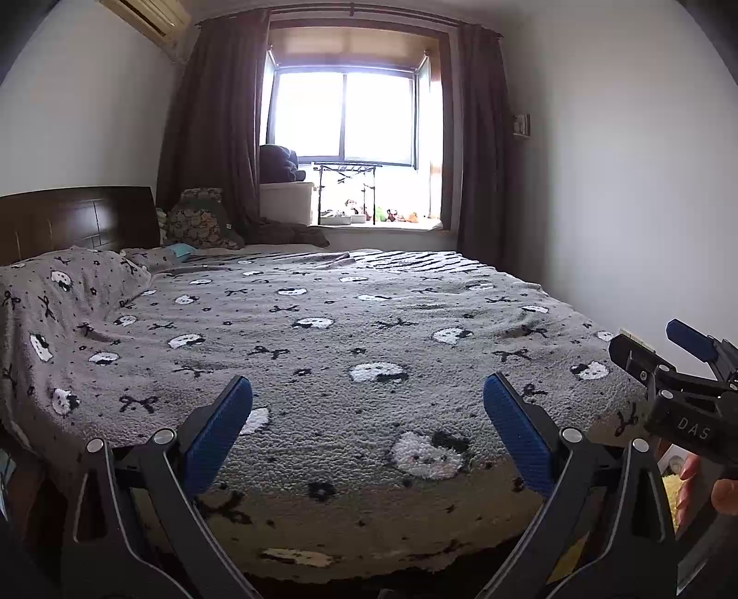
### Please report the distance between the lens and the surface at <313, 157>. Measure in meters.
2.38 meters

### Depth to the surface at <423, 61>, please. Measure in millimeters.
1977 millimeters

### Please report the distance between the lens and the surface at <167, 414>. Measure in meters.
0.31 meters

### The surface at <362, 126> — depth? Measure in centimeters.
237 centimeters

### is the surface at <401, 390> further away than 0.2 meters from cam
Yes

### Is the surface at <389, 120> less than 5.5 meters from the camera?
Yes

